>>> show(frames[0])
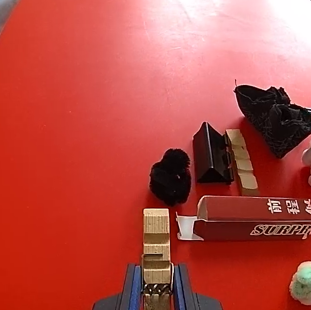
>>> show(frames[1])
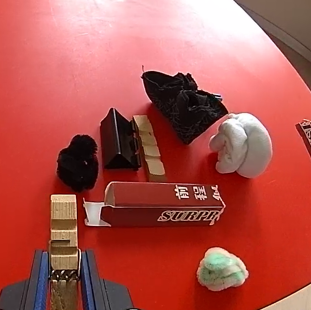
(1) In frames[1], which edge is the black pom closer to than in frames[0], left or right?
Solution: Left
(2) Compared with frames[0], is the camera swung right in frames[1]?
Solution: Yes
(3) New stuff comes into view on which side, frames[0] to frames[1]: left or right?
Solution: Right
